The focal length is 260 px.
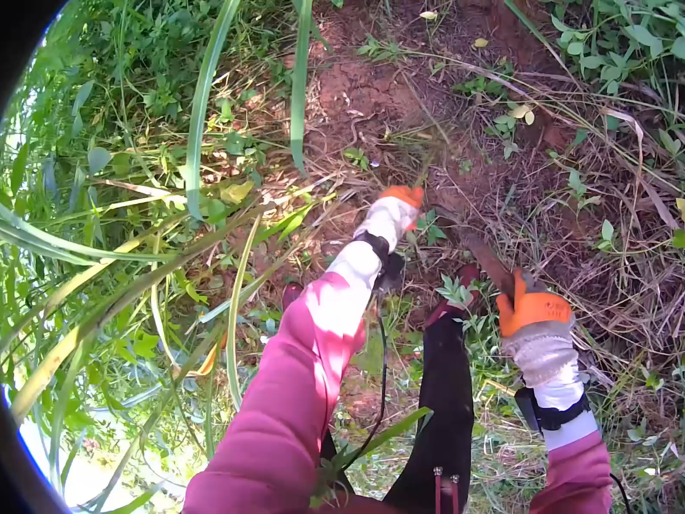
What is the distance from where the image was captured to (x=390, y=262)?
41.7cm

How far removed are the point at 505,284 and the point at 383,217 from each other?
21.8 centimetres

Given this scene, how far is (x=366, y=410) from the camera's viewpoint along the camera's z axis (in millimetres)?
1136

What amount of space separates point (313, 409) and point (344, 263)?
0.636 ft

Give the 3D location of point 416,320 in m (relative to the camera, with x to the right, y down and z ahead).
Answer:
(0.232, 0.203, 0.794)

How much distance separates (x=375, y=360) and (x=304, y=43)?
0.98 m

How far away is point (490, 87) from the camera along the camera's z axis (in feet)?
1.52

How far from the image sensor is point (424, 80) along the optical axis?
555 millimetres

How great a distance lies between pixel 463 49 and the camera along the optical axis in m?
0.48

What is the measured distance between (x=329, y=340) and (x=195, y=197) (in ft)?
0.64

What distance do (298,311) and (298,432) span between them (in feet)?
0.46

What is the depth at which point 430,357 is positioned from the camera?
2.046 ft

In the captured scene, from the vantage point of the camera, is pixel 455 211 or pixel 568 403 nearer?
pixel 568 403

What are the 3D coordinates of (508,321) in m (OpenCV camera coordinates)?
(0.206, 0.084, 0.276)

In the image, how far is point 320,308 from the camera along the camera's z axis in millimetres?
292

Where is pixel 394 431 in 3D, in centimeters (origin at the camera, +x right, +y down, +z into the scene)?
(7.3, 28.3, 35.1)

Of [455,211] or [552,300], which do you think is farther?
[455,211]

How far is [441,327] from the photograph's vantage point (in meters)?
0.68

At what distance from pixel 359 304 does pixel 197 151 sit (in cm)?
25.4

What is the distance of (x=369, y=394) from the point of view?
3.630ft
